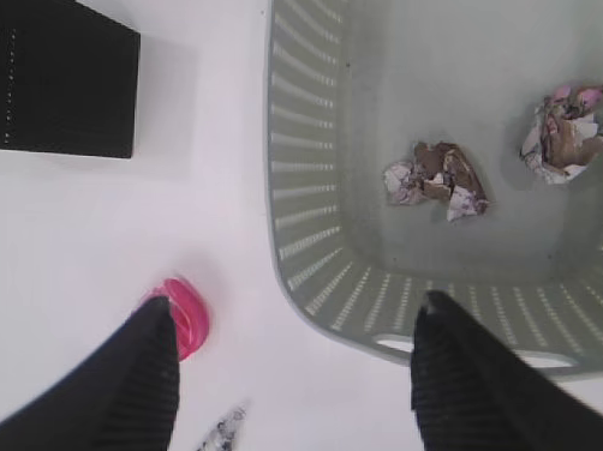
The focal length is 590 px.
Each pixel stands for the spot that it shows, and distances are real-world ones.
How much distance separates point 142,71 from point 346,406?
216mm

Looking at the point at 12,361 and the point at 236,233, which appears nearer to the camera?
the point at 236,233

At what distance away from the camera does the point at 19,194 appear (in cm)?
35.6

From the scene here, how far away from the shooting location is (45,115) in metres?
0.262

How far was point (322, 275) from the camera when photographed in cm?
25.8

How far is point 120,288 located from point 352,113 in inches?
6.56

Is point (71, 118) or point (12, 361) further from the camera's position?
point (12, 361)

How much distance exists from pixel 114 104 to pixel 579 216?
0.241 meters

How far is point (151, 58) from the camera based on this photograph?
12.97 inches

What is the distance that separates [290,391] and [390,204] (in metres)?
0.115

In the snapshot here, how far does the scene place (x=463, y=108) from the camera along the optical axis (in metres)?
0.292

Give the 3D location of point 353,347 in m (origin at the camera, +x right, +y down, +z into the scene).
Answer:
(0.019, 0.044, 0.215)

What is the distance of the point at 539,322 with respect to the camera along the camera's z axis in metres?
0.244

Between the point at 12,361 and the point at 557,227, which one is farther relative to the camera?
the point at 12,361

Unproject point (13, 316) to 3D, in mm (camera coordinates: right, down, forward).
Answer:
(-174, 54, 362)

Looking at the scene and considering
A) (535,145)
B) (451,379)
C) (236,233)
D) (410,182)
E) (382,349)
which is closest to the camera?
(451,379)

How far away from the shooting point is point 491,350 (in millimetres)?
94

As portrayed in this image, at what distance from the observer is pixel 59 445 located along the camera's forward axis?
7.1 centimetres

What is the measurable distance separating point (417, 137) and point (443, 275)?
0.231 ft

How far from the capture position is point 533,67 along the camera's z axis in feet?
0.926

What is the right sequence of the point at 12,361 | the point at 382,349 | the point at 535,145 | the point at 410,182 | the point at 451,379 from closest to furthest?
the point at 451,379, the point at 382,349, the point at 535,145, the point at 410,182, the point at 12,361

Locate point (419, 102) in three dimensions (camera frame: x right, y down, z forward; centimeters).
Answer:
(6.0, -6.3, 29.6)

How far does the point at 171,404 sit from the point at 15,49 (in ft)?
0.612
